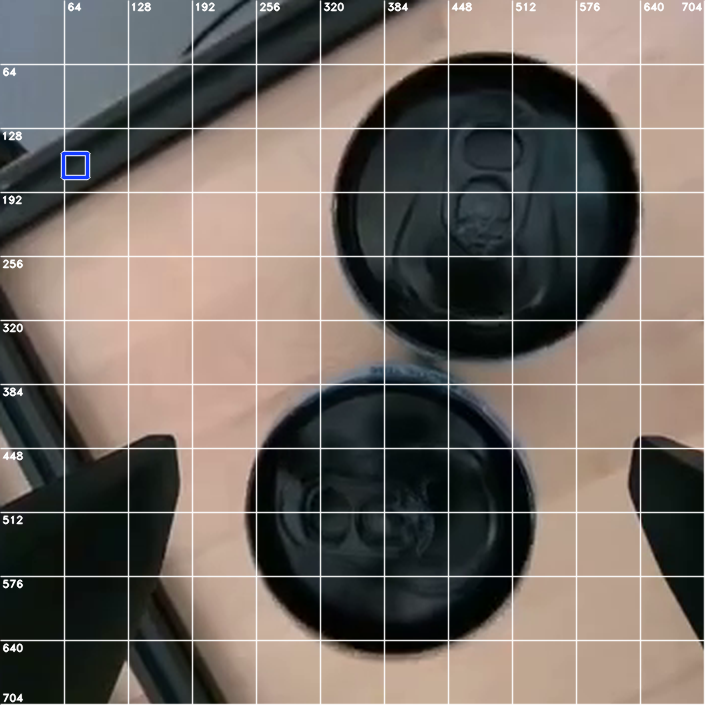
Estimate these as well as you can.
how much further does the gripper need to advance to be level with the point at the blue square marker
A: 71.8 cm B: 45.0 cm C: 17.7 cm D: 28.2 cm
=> C: 17.7 cm
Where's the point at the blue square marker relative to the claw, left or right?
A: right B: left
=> B: left
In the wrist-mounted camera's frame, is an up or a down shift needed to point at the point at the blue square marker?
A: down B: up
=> B: up
